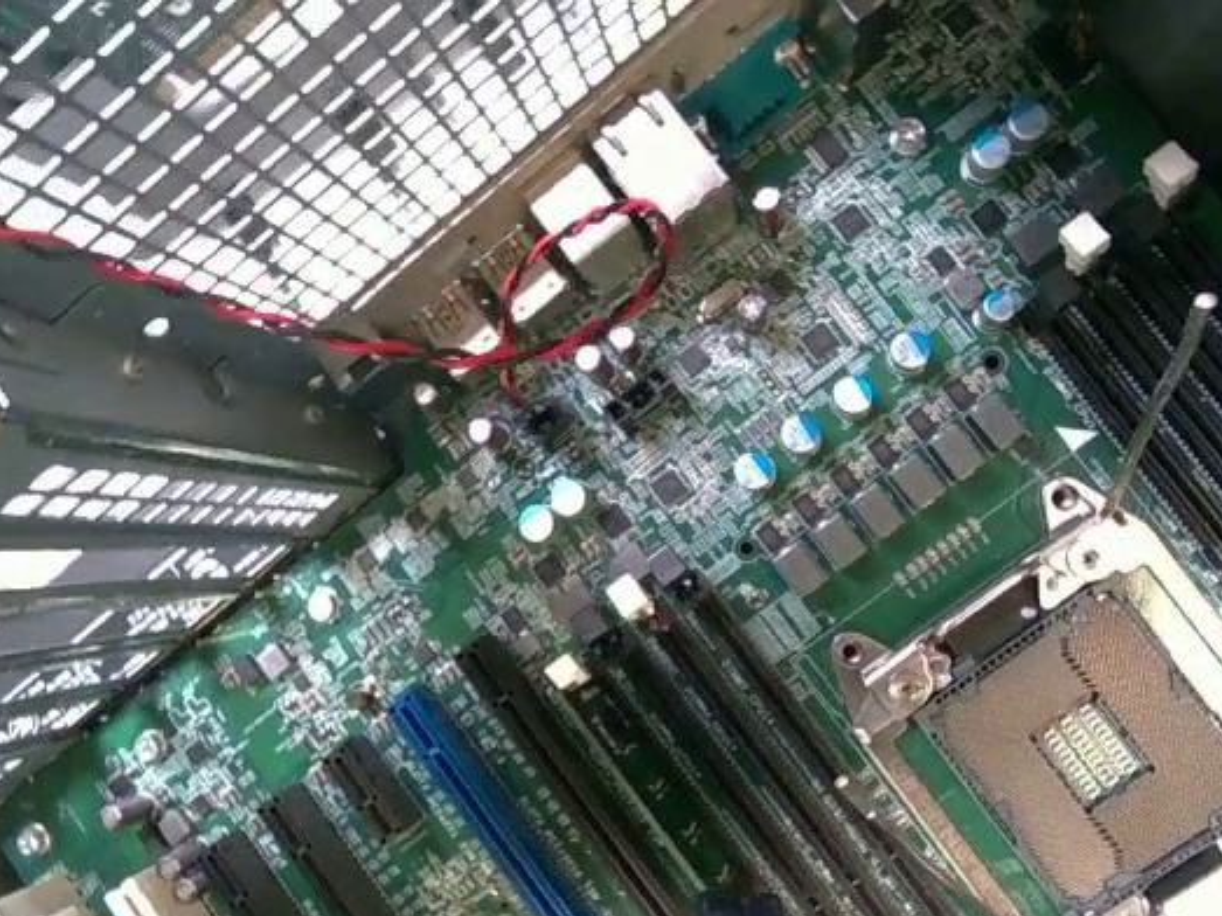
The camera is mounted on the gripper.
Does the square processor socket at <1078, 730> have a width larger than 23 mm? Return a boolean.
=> True
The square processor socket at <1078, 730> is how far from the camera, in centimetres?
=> I'd estimate 19.9 cm.
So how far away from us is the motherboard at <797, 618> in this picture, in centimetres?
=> Its depth is about 20.7 cm.
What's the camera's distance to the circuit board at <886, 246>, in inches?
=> Depth: 7.9 in.
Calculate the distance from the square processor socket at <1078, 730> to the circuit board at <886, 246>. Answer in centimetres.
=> Around 11.4 cm.
